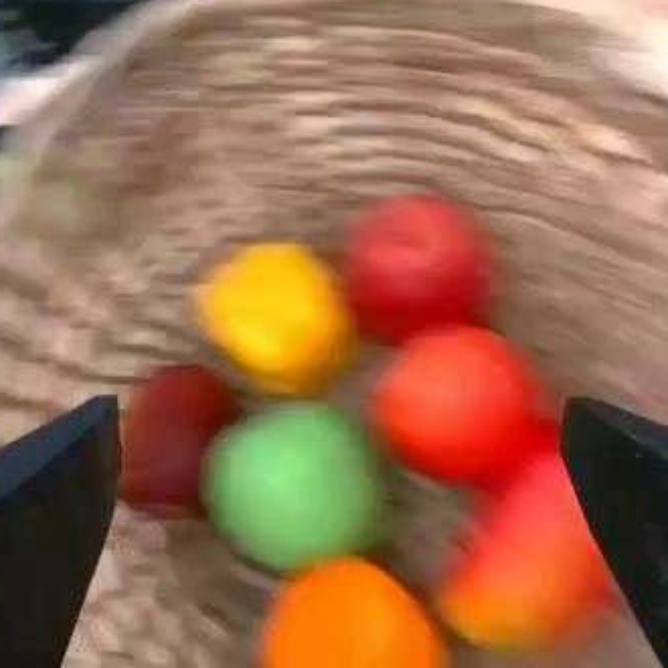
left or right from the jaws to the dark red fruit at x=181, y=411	left
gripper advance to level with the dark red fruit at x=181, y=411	0.211 metres
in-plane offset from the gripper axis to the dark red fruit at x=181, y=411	left 0.069 metres / down 0.118 metres
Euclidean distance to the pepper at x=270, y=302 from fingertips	0.227 metres
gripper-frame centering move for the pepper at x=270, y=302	left 0.021 metres / down 0.059 metres
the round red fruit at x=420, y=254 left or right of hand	right
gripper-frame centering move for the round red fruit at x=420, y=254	right 0.050 metres / down 0.030 metres
